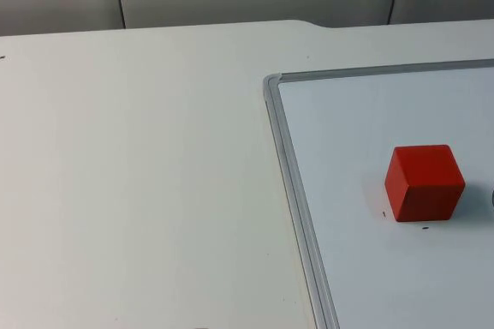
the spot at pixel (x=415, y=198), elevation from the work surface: 44 millimeters
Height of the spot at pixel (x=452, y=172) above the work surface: 61 millimeters
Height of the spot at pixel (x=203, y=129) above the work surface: 0 millimeters
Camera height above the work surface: 377 millimeters
